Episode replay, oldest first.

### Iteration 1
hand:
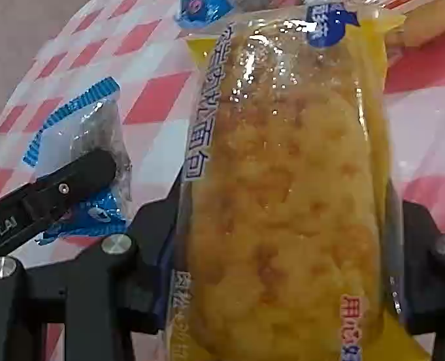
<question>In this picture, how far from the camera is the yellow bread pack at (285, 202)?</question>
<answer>3.3in</answer>

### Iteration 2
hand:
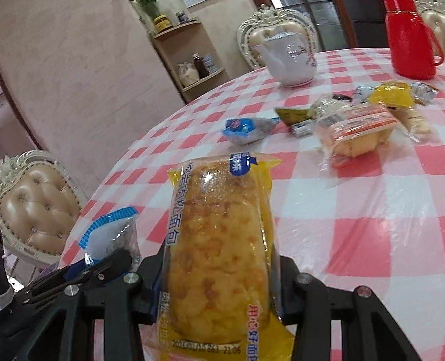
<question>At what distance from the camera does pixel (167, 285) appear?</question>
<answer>3.1in</answer>
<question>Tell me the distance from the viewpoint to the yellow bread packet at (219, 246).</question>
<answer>3.3in</answer>
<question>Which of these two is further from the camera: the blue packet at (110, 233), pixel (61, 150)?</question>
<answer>Pixel (61, 150)</answer>

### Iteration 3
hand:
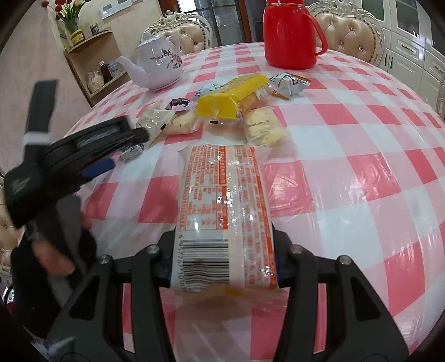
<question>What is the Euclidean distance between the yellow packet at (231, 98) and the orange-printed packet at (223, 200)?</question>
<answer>5.0in</answer>
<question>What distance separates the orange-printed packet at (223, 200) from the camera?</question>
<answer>3.6in</answer>

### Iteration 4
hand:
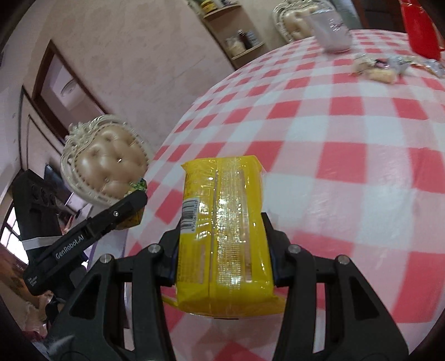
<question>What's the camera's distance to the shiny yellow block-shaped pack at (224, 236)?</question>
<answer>3.4in</answer>
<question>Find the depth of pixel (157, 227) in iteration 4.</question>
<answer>9.5in</answer>
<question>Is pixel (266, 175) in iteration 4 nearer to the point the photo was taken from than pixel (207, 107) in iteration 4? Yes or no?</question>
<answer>Yes</answer>
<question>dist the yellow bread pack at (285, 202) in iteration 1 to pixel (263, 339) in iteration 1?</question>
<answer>1.2in</answer>
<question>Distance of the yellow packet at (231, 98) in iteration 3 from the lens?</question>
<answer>6.8in</answer>
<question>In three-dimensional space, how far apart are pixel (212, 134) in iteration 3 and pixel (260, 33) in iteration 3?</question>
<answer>92.1in</answer>
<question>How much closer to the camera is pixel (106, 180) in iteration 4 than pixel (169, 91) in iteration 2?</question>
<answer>14.6in</answer>
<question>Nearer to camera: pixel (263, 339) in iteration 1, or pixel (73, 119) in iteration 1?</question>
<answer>Pixel (263, 339) in iteration 1</answer>
